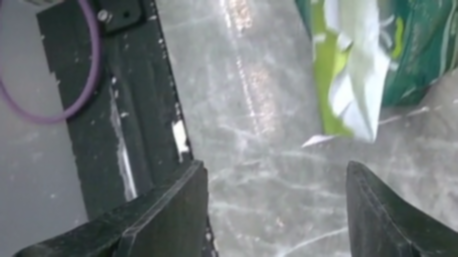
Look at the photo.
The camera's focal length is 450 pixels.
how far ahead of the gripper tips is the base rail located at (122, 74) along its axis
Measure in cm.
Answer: 23.0 cm
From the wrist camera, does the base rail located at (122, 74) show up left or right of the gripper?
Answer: left
